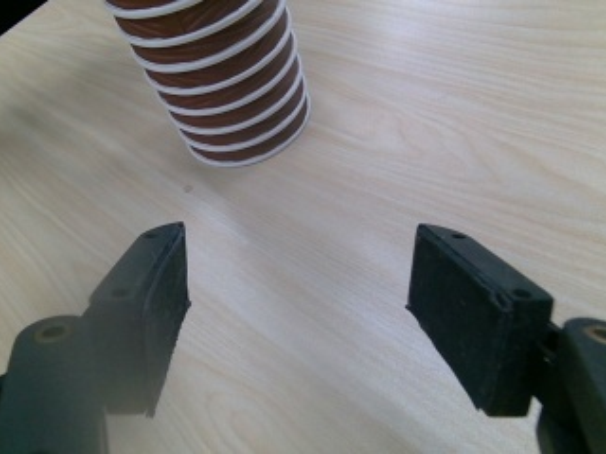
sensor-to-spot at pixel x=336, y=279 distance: 20.0cm.
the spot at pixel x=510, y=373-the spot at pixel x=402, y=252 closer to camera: The spot at pixel x=510, y=373.
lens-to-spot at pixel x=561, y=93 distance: 23.5cm.
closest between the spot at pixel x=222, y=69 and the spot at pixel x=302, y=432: The spot at pixel x=302, y=432.
